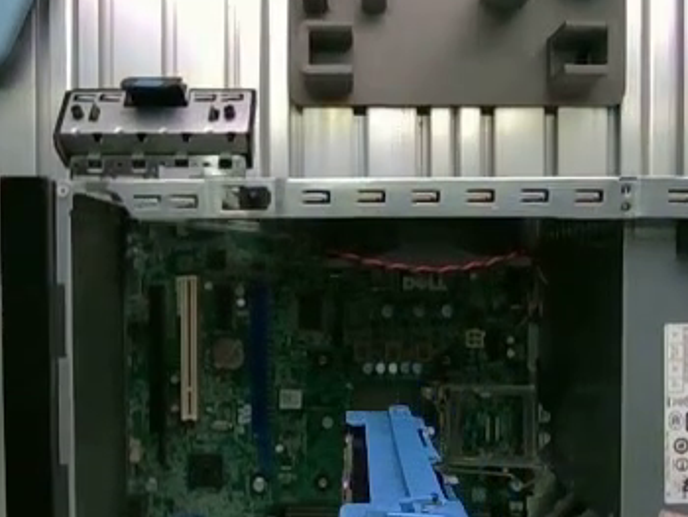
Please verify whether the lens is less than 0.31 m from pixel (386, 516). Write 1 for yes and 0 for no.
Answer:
1
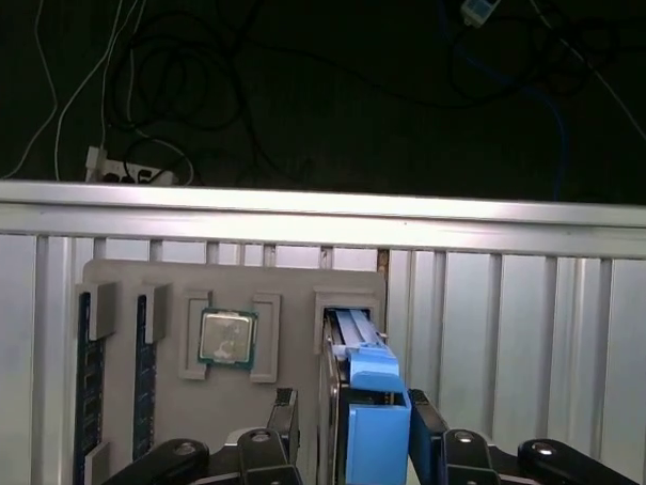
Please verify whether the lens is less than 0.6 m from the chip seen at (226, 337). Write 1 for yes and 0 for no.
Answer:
1
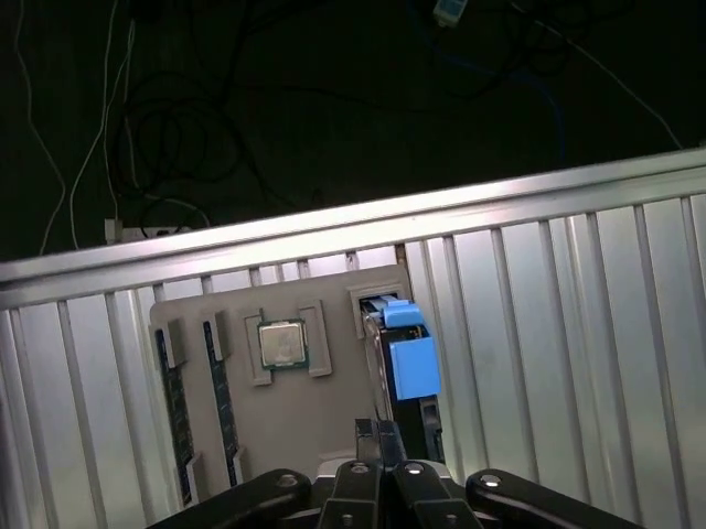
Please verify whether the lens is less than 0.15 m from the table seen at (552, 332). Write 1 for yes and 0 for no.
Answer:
0
